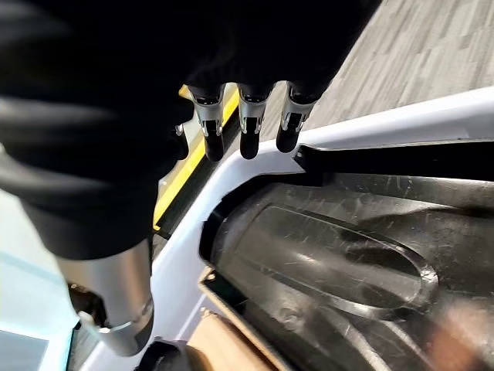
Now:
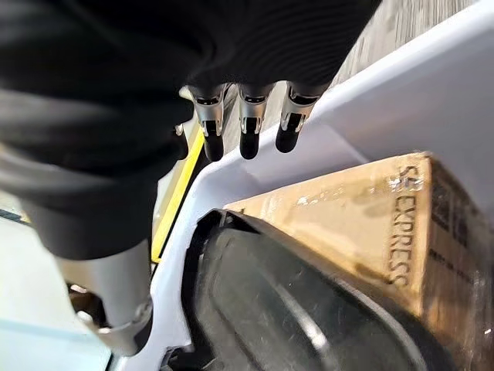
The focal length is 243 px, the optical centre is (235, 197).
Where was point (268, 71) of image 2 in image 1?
on the gripper
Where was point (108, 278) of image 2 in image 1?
on the gripper
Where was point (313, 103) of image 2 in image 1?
on the gripper
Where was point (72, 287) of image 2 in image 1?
on the gripper
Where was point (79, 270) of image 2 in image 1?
on the gripper
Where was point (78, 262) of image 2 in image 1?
on the gripper
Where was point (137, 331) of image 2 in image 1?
on the gripper
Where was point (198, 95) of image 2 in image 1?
on the gripper
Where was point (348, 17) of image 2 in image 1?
on the gripper
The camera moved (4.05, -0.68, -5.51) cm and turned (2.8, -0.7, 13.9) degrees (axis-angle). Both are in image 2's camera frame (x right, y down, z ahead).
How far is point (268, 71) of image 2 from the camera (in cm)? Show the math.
In image 1: it moves with the camera, so can't triangulate
Depth ≈ 7.9 cm
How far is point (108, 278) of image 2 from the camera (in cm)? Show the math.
In image 1: it moves with the camera, so can't triangulate
Depth ≈ 7.1 cm
